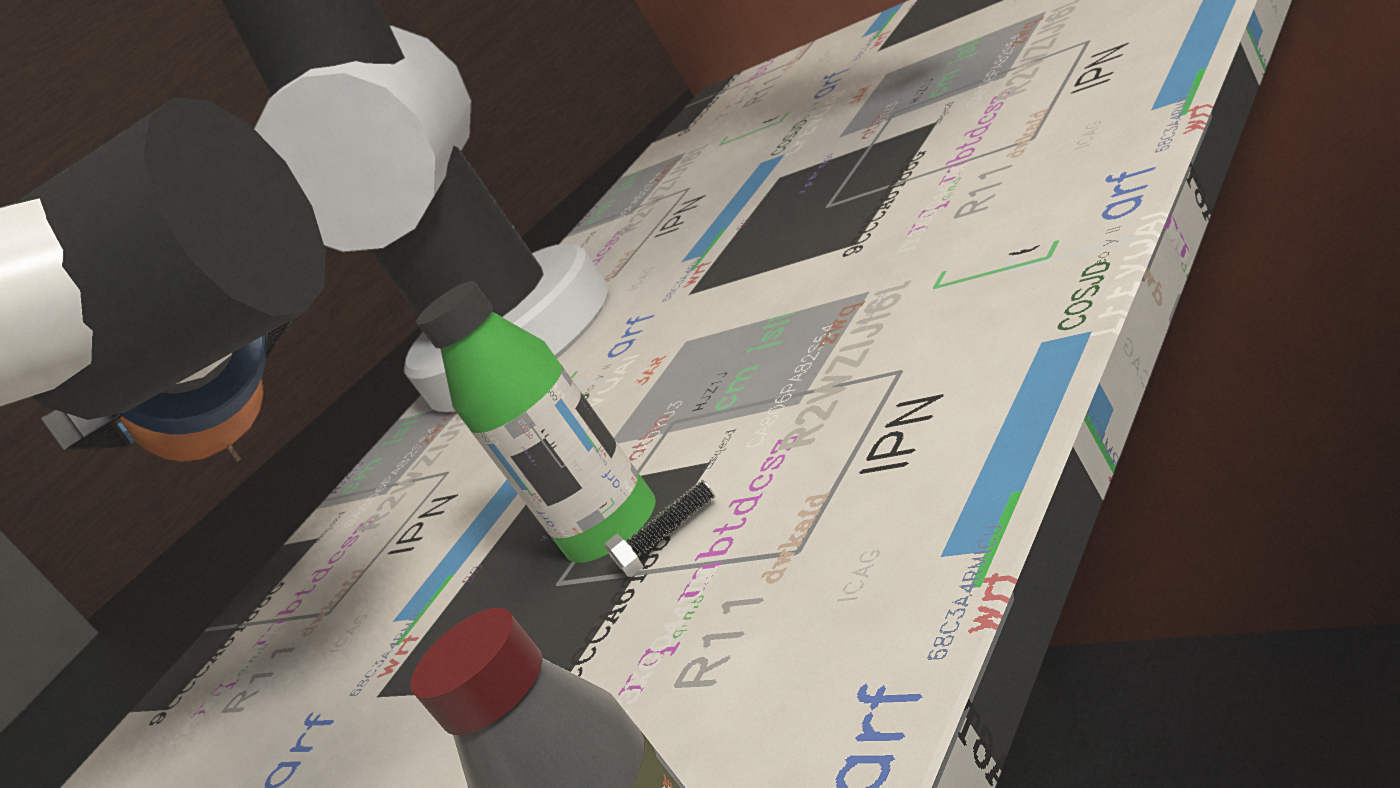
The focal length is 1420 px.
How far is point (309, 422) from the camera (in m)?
3.895
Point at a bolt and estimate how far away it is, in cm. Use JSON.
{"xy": [657, 528], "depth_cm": 59.9}
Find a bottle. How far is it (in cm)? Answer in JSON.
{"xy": [536, 425], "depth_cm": 60.0}
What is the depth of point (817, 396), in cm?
64.0
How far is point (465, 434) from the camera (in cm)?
85.9
